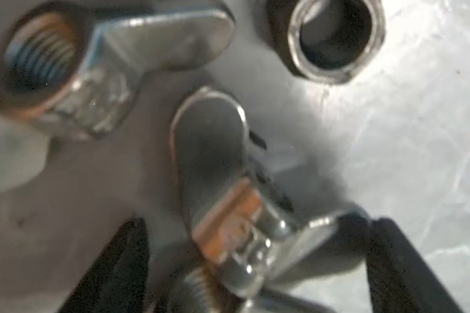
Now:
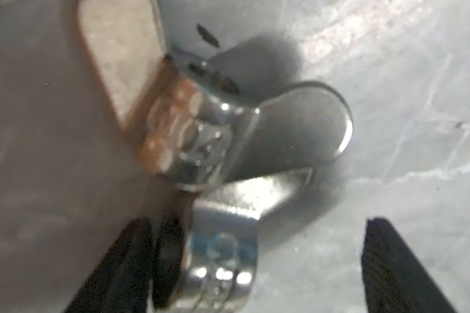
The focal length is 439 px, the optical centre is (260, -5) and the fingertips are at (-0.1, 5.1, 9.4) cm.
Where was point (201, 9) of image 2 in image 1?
[251, 116]
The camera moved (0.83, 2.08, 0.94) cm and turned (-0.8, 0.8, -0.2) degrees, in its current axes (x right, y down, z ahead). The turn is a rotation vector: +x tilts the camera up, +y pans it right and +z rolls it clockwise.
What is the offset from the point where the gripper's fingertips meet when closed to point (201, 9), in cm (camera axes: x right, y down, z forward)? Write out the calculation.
Match in image 1: (251, 116)
Lens distortion: small, but non-square pixels can throw off triangulation
Depth by eye ≈ 8.8 cm
Right of the camera = (x − centre x) × depth ÷ focal length = (201 − 260) × 8.8 ÷ 439 = -1.2 cm
Down from the camera = (y − centre y) × depth ÷ focal length = (9 − (-5)) × 8.8 ÷ 439 = 0.3 cm
Offset = (right, down, depth) − fingertips = (-1.2, 0.3, 8.8) − (-0.1, 5.1, 9.4) = (-1.1, -4.8, -0.6) cm
Is that point where the fingertips would close? no
